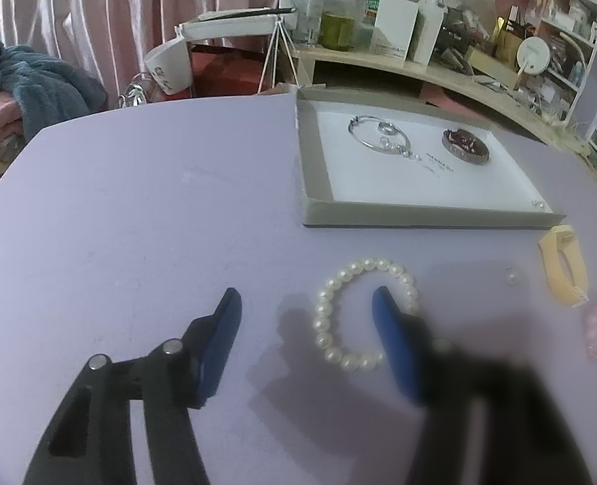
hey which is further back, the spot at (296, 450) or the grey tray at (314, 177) The grey tray at (314, 177) is more distant.
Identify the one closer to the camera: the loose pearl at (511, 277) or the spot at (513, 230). The loose pearl at (511, 277) is nearer.
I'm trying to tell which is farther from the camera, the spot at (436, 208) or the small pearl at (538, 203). The small pearl at (538, 203) is further away.
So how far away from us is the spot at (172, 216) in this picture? The spot at (172, 216) sits about 18.7 cm away.
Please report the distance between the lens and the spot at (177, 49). The spot at (177, 49) sits about 39.3 cm away.
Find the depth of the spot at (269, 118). Estimated at 27.9 cm.
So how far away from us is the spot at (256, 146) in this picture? The camera is 24.5 cm from the spot at (256, 146).
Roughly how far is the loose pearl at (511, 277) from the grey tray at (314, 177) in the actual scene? roughly 18.5 cm
